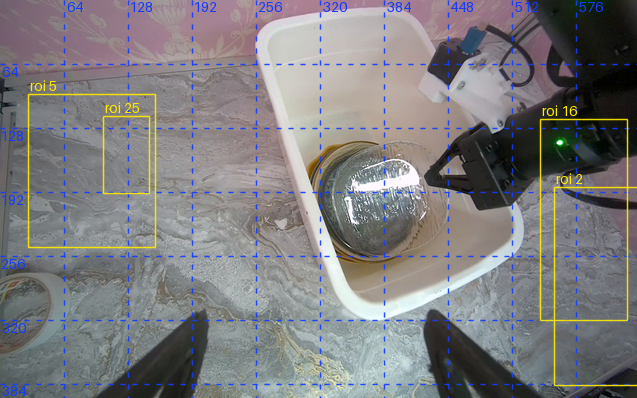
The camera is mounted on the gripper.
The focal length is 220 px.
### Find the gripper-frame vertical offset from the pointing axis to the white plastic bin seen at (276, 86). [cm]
The white plastic bin seen at (276, 86) is 7.7 centimeters up.

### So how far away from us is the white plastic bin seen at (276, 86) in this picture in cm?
It's roughly 24.4 centimeters from the lens.

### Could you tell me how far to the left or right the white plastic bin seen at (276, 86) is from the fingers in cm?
Should be 4.0 centimeters to the left.

